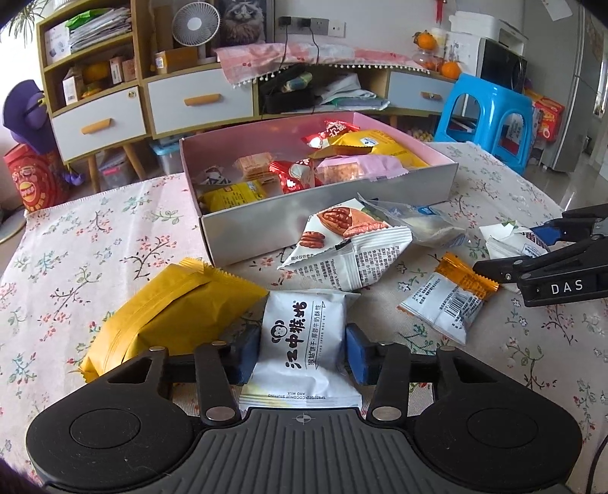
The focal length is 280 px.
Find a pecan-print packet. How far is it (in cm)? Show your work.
Position in the image: (350, 250)
Endpoints: (305, 227), (385, 271)
Apparent size = √((385 − 305)² + (271 − 227)²) = 91 px
Physical size ≈ 5.5 cm
Depth = focal length × physical size / apparent size = 280 × 5.5 / 91 = 16.9 cm
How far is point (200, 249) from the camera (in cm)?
22.1
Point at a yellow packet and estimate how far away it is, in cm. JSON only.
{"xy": [166, 307], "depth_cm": 12.9}
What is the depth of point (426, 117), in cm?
120.6
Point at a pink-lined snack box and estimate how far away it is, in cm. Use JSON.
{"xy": [291, 218], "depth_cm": 20.1}
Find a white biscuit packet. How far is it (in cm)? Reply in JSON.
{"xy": [304, 342], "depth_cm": 13.6}
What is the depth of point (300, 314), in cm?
14.6
